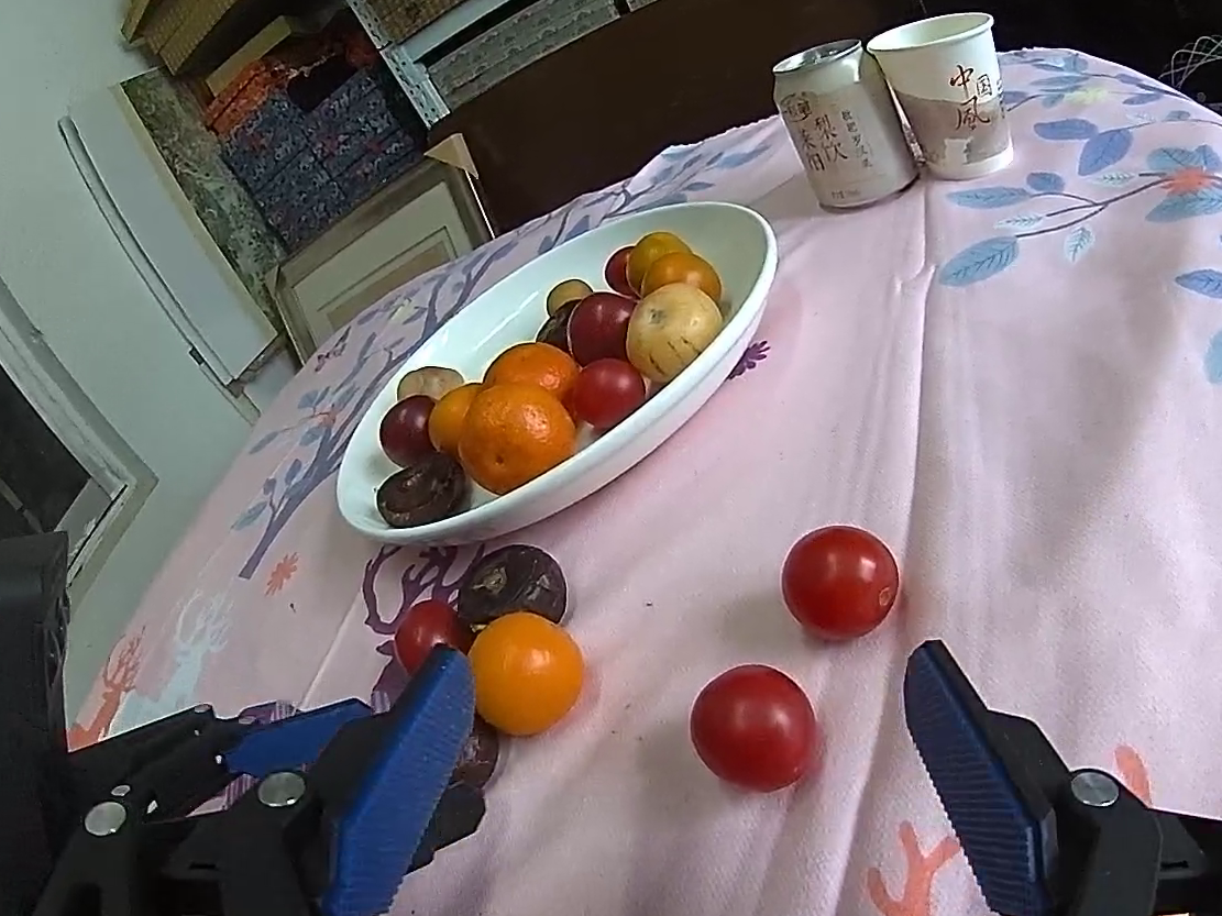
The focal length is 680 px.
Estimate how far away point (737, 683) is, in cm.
15.4
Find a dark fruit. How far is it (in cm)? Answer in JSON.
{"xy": [519, 576], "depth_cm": 22.5}
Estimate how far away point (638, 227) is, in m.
0.402
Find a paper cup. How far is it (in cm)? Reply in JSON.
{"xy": [940, 65], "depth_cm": 27.8}
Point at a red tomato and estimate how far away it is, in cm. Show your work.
Position in the image: (843, 581)
Edges: (782, 582), (899, 582)
Size in pixels = 899 - 782 = 117 px
Real size: about 3.0 cm
Depth = focal length * real size / size in pixels = 680 * 3.0 / 117 = 17.4 cm
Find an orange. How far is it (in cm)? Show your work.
Position in the image: (519, 432)
Edges: (460, 460), (560, 402)
Size in pixels = sqrt((560 - 460)^2 + (460 - 402)^2) = 116 px
Real size: about 4.6 cm
Depth = focal length * real size / size in pixels = 680 * 4.6 / 116 = 27.0 cm
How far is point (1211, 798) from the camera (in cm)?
9.9
